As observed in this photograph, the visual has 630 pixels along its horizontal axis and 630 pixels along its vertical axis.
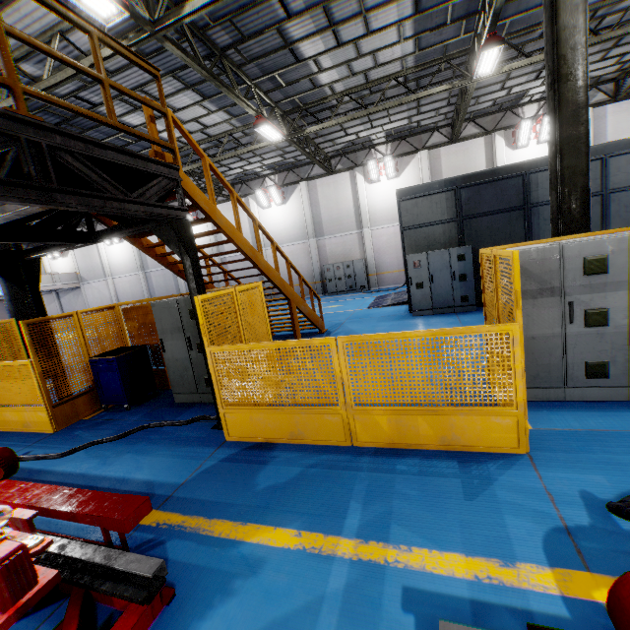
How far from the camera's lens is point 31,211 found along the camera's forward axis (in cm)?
312

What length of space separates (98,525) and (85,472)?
2.42m

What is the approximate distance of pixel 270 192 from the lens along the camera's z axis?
21.9 m

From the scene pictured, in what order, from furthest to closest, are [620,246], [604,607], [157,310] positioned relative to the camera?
[157,310] → [620,246] → [604,607]

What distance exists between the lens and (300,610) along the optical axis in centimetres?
229

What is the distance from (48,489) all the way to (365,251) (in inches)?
788

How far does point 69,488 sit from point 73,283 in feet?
112

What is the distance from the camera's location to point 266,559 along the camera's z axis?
108 inches

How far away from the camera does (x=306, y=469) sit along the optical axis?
3.87 meters

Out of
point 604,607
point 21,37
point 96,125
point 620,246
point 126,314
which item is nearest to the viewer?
point 604,607

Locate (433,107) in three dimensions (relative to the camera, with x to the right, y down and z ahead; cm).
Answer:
(604, -1056, 1605)

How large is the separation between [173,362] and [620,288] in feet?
24.1

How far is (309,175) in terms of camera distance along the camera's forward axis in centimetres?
2167

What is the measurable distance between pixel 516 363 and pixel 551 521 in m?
1.42

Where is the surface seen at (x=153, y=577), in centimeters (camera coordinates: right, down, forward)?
(-127, 205, 246)

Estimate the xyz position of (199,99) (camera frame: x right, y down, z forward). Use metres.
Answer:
(-4.40, -8.19, 11.99)

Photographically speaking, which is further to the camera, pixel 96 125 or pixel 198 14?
pixel 96 125

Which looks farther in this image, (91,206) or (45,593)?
(91,206)

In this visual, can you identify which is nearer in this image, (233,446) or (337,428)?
(337,428)

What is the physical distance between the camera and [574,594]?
6.97ft

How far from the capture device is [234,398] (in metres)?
4.67

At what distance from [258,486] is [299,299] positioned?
6214mm

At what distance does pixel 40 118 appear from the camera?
9.95 feet
